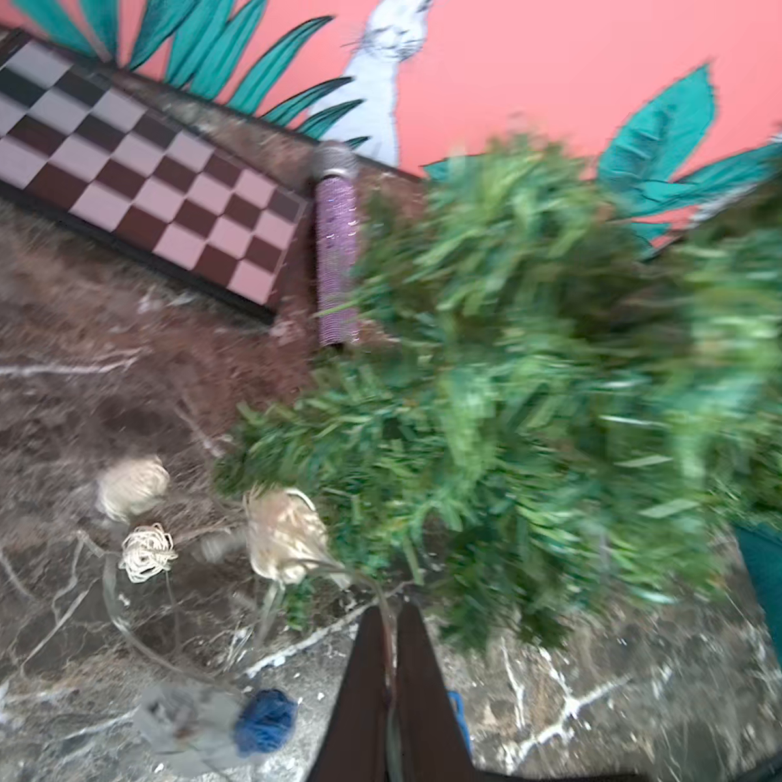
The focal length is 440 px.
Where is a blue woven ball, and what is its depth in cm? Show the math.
Location: (265, 723)
Edges: (242, 710), (287, 740)
Size in the image = √((287 - 242)² + (740 - 710)²) = 54 px
True size ≈ 2.6 cm
Depth = focal length × true size / size in the image = 440 × 2.6 / 54 = 21.2 cm
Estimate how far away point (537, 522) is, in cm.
18.9
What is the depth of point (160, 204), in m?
0.381
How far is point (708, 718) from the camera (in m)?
0.518
